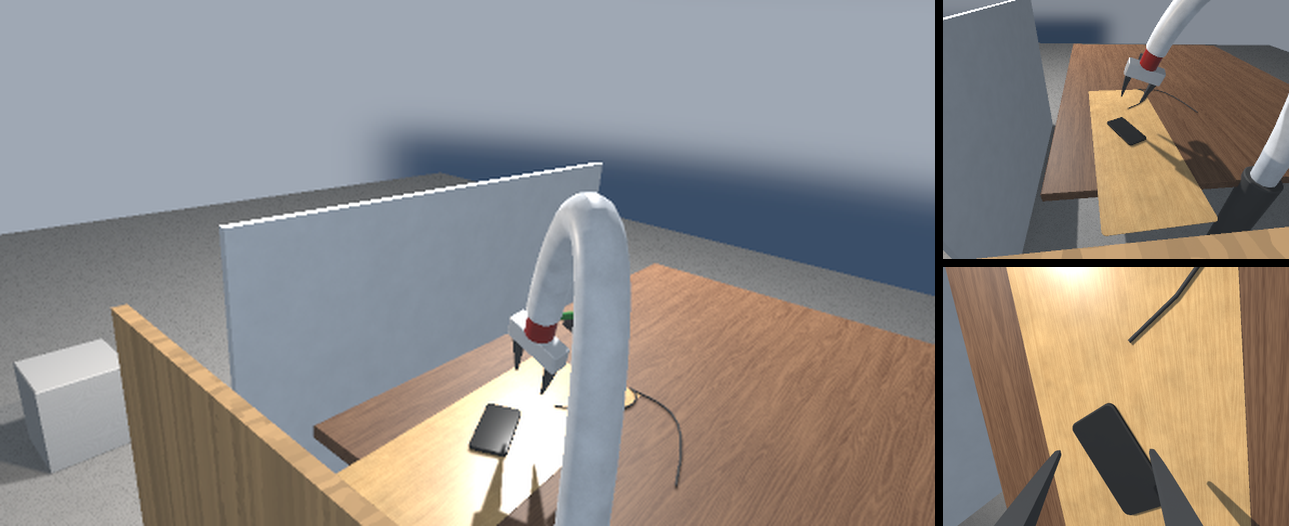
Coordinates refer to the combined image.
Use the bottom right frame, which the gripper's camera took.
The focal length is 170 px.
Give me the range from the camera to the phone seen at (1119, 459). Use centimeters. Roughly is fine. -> about 21 cm
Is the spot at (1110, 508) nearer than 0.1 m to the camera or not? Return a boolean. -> false
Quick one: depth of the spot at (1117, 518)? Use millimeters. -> about 239 mm
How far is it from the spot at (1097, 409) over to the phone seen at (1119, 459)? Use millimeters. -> about 70 mm
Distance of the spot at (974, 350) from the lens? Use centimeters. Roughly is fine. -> about 26 cm
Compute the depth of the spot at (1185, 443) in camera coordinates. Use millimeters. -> about 191 mm
